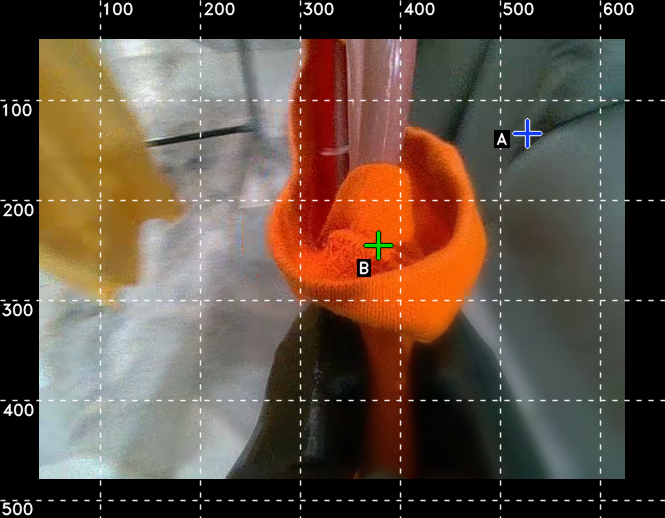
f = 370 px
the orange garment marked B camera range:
6.7 cm
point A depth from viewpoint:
51.9 cm
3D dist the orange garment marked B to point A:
55.0 cm
